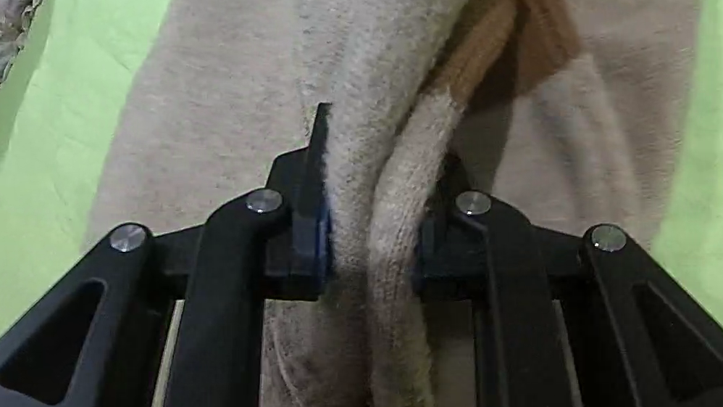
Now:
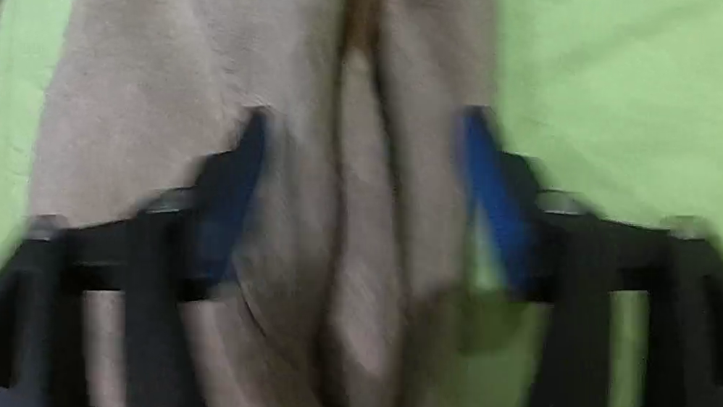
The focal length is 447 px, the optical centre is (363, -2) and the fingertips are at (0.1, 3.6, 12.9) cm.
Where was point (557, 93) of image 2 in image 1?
out of view
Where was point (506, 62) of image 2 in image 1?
[688, 147]
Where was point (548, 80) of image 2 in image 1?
out of view
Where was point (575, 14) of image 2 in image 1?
out of view
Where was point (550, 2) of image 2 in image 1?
out of view
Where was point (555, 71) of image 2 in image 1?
out of view
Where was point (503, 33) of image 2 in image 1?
[691, 118]
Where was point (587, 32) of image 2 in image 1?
out of view
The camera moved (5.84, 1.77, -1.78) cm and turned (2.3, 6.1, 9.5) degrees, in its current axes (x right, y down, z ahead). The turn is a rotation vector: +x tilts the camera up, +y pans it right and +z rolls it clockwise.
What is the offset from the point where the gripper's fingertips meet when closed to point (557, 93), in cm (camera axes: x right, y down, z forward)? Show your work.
In image 1: out of view, so can't triangulate
Estimated depth ~ 13.6 cm
Right of the camera ~ 6.4 cm
Down from the camera ~ 3.2 cm
Offset = (right, down, depth) - fingertips = (6.4, 3.2, 13.6) - (0.1, 3.6, 12.9) = (6.3, -0.4, 0.7) cm
Between the fingers? no
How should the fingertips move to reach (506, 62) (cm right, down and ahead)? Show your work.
In image 1: (688, 147)
Lens distortion: too large to triangulate
Estimated depth ~ 15.2 cm
Right of the camera ~ 5.1 cm
Down from the camera ~ 2.3 cm
Offset = (right, down, depth) - fingertips = (5.1, 2.3, 15.2) - (0.1, 3.6, 12.9) = (5.0, -1.3, 2.3) cm
Between the fingers? no
